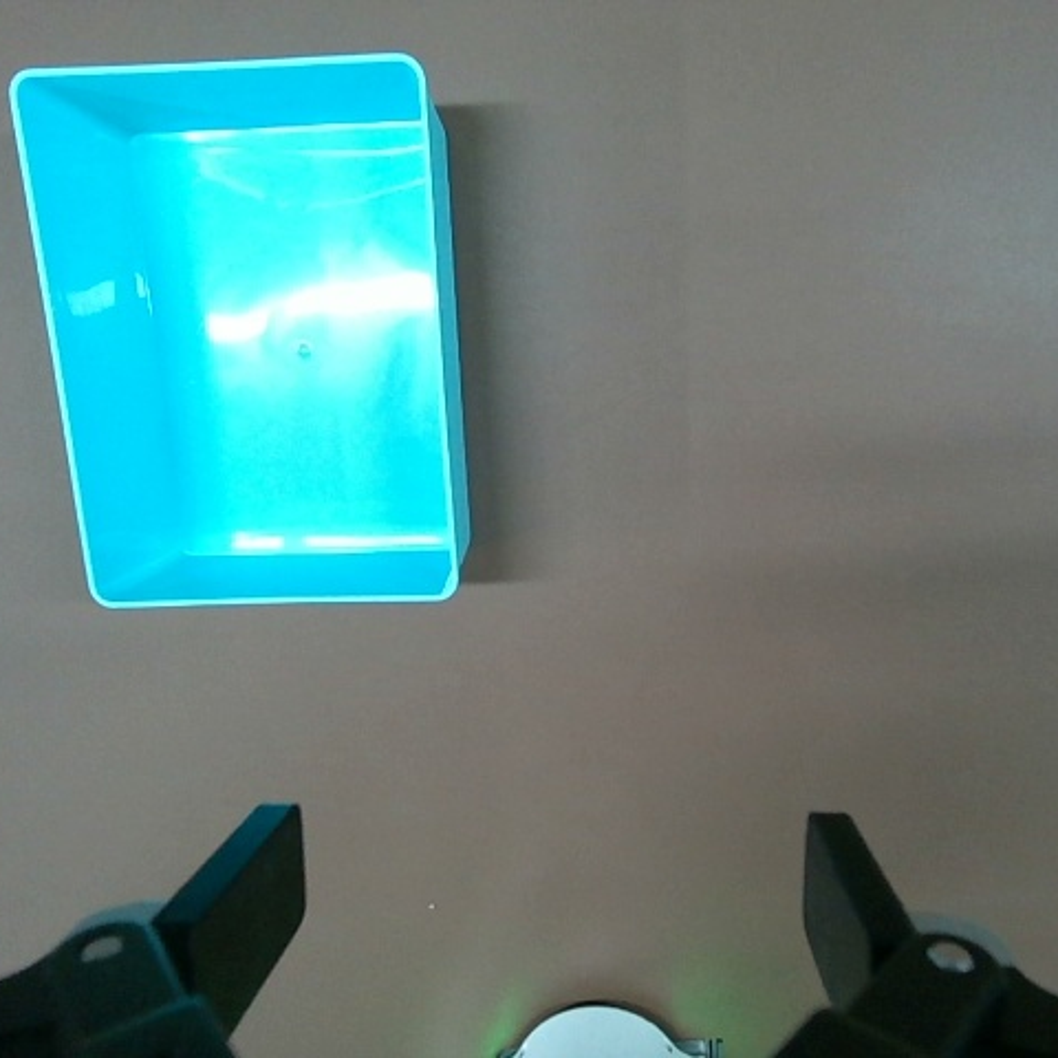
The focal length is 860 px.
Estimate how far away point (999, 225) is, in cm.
58.8
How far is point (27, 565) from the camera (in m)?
0.649
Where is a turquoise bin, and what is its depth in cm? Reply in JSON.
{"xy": [241, 219], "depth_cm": 59.6}
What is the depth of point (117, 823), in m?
0.694
